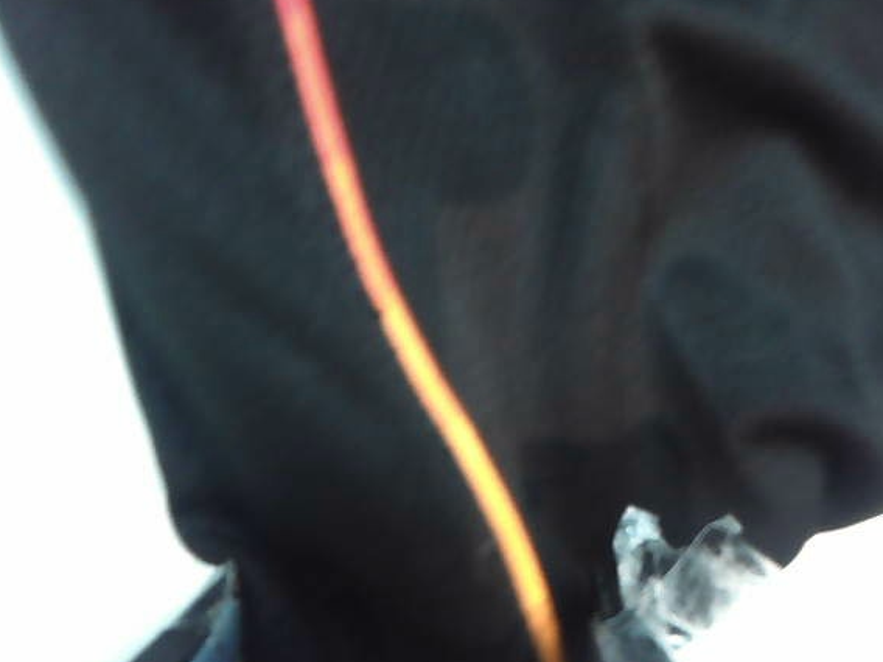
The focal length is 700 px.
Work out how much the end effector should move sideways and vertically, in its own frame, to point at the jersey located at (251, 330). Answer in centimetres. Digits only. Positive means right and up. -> (-2.3, 2.9)
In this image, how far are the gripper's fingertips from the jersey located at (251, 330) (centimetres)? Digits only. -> 4.3
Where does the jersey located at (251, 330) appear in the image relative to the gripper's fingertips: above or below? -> above
